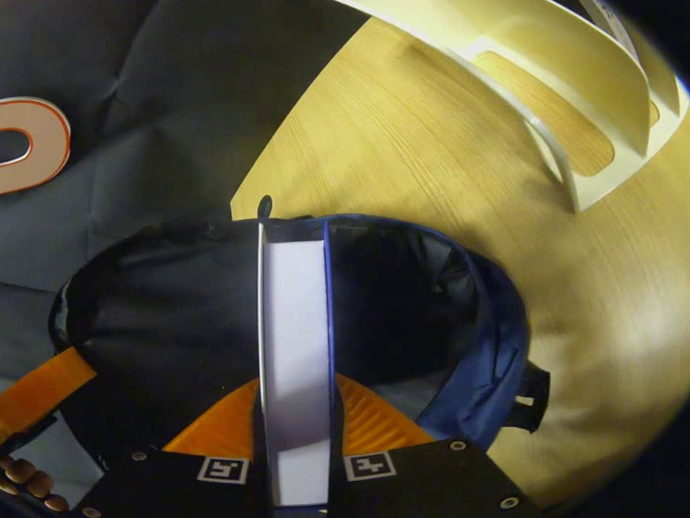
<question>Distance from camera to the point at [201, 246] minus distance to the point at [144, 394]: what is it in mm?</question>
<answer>51 mm</answer>
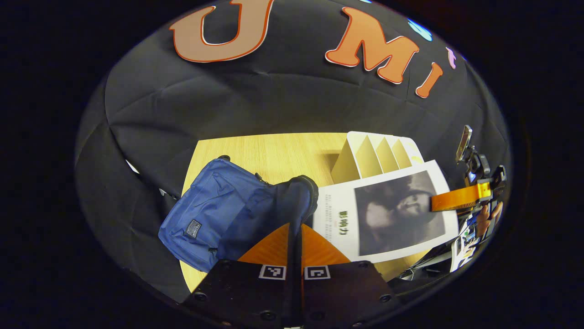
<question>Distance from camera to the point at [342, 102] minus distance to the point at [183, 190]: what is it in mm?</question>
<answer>80 mm</answer>
